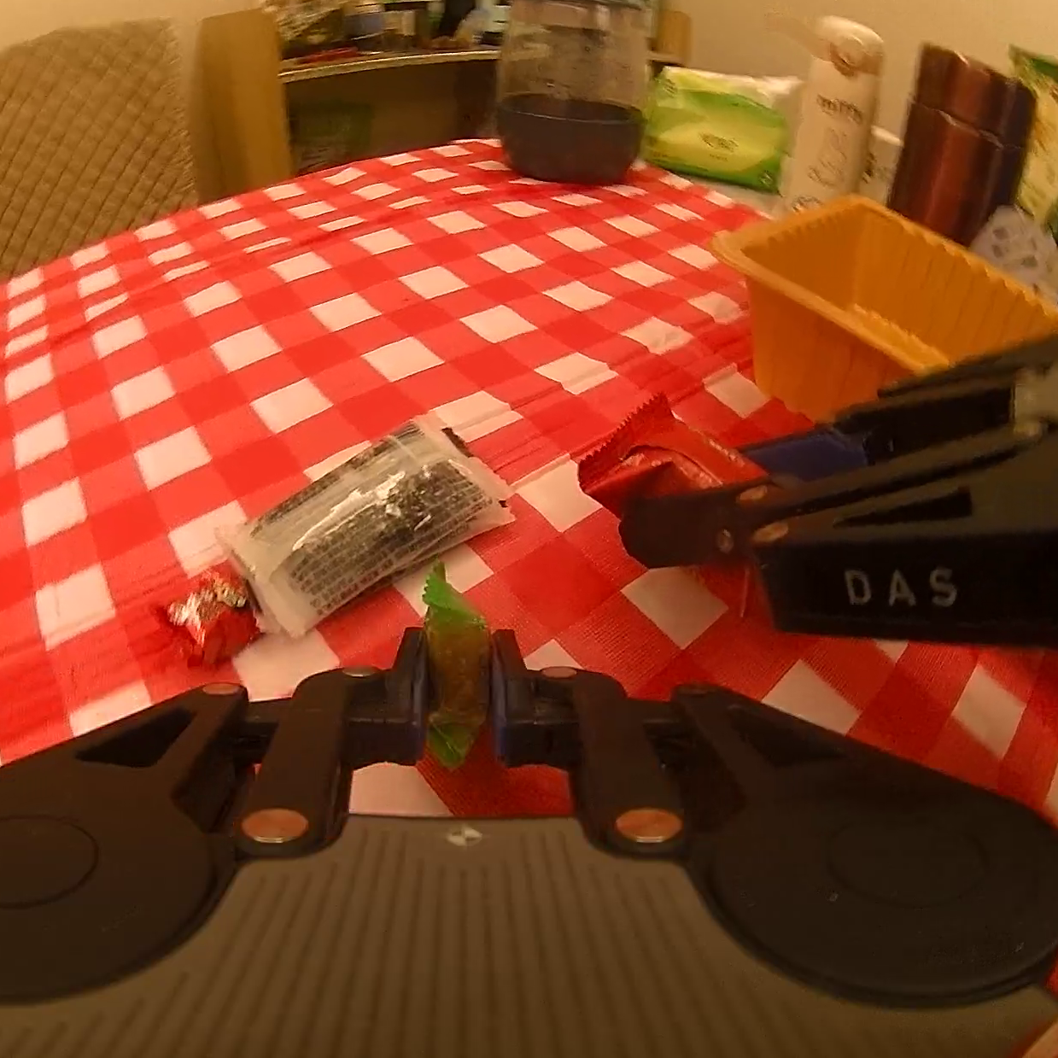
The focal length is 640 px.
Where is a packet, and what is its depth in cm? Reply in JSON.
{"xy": [415, 497], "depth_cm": 19.1}
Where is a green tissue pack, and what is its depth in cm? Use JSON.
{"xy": [714, 126], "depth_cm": 48.2}
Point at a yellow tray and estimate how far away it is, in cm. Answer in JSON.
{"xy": [861, 301], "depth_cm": 33.0}
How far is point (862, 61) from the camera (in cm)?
33.2
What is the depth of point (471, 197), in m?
0.42
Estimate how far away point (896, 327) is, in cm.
31.9
